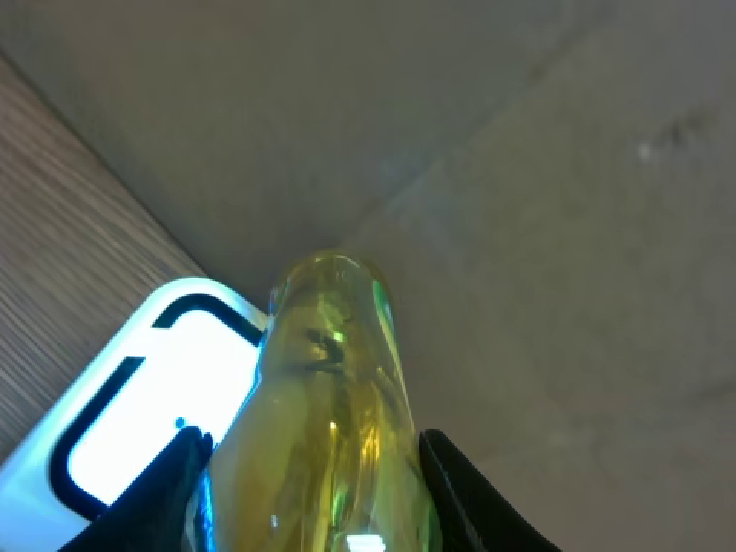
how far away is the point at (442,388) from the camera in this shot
0.271 m

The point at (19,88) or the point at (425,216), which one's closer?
the point at (425,216)

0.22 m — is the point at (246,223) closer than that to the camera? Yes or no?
no

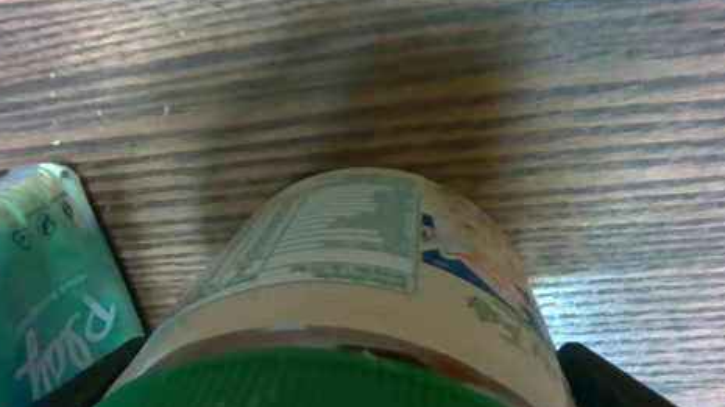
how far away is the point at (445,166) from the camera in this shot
0.106 m

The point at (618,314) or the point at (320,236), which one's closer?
the point at (320,236)

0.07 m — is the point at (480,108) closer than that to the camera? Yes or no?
no

